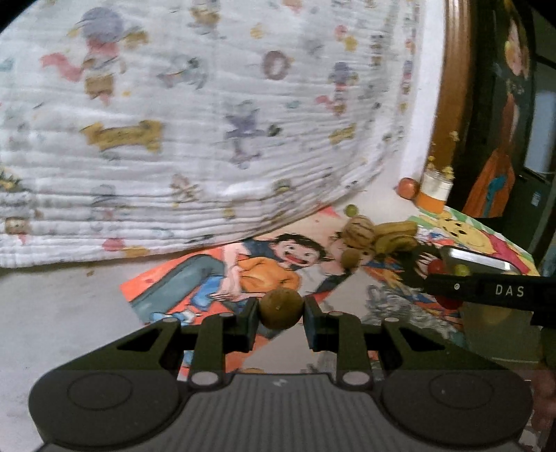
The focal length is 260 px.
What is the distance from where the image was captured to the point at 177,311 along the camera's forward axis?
0.23 m

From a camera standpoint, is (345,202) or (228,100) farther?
(345,202)

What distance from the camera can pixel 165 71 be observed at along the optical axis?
16.9 centimetres

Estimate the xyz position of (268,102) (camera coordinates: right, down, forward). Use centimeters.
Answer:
(-1.3, -15.1, 25.2)

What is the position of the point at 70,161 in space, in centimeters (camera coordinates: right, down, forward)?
(-17.2, -6.6, 15.2)

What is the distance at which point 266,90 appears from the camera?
0.793ft

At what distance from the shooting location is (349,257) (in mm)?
335

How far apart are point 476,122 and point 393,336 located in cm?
100.2

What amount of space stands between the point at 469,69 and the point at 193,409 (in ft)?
2.90

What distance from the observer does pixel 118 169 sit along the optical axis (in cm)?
18.5

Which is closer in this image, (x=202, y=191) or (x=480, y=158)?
(x=202, y=191)

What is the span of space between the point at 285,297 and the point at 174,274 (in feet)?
0.59

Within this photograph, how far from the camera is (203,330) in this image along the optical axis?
8.7cm

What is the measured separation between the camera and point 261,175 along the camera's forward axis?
0.29 meters

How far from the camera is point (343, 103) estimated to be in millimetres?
335

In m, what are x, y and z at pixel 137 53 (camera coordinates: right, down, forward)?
(-0.117, -0.153, 0.144)

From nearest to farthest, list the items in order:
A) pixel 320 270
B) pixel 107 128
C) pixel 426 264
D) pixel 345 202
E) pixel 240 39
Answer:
1. pixel 107 128
2. pixel 240 39
3. pixel 320 270
4. pixel 426 264
5. pixel 345 202

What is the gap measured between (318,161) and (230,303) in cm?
22.9

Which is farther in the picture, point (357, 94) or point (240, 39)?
point (357, 94)

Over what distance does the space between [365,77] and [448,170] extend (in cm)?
31.0

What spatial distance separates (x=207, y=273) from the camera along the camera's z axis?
0.29m

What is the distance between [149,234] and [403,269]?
1.125 feet

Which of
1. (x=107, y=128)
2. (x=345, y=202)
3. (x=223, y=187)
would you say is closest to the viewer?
(x=107, y=128)
